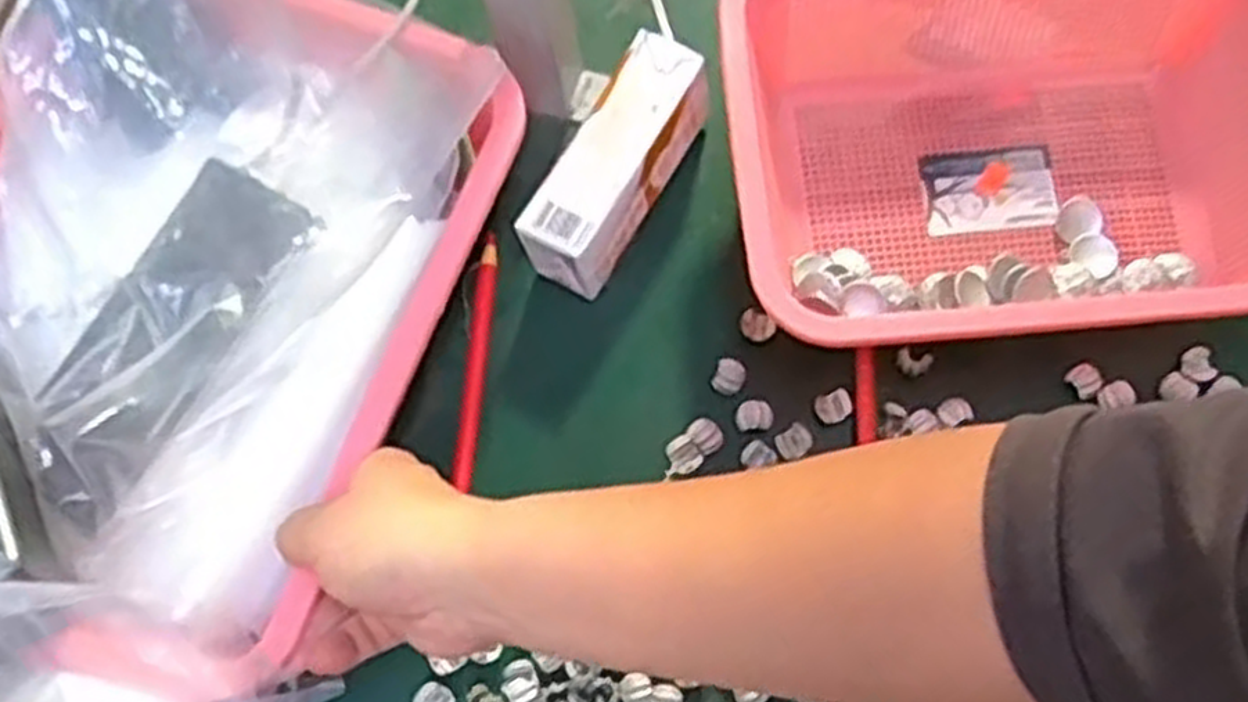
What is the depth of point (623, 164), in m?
0.491
